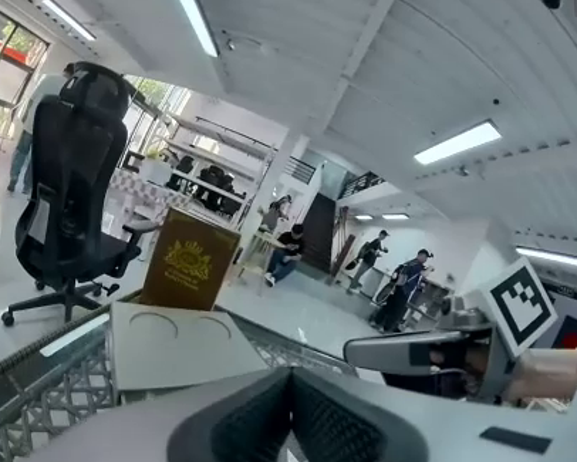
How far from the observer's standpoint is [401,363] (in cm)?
14.4

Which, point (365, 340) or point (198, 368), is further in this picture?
point (198, 368)

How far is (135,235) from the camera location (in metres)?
0.880

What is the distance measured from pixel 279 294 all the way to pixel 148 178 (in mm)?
2194

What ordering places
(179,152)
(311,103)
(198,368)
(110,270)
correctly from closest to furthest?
(198,368), (110,270), (311,103), (179,152)

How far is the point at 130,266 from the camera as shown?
1.708 metres

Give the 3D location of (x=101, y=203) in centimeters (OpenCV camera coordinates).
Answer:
(-69.9, -12.5, 66.4)

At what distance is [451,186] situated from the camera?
314.7 cm

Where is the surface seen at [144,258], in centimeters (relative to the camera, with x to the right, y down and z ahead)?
(-147.4, 23.9, 193.9)

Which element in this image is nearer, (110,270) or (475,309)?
(475,309)

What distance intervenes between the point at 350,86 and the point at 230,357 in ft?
10.014

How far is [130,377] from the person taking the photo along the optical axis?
0.591ft

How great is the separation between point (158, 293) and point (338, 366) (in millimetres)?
520

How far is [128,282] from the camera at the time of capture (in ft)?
4.824

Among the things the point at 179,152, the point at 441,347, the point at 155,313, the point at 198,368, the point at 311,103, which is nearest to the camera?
the point at 441,347

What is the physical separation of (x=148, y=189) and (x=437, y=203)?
15.394 feet

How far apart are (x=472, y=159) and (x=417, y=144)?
0.796 m

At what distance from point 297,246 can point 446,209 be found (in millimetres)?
3132

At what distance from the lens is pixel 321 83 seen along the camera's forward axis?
2.594 metres

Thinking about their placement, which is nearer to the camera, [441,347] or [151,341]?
[441,347]

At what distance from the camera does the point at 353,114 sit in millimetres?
2953

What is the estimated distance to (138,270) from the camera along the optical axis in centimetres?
172.4

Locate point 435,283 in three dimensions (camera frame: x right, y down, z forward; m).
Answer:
(2.793, 0.922, 3.497)
